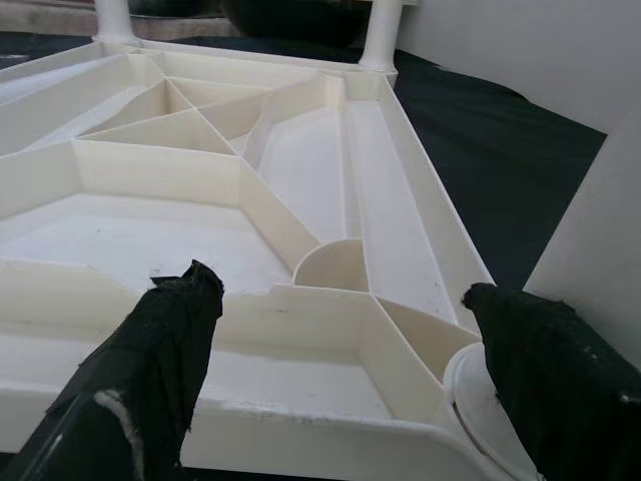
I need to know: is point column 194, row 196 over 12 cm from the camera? yep
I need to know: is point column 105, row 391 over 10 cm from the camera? nope
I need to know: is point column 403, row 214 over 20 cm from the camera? yep
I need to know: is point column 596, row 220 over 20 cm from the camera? nope
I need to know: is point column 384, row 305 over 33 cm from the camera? nope
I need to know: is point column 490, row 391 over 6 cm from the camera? yep
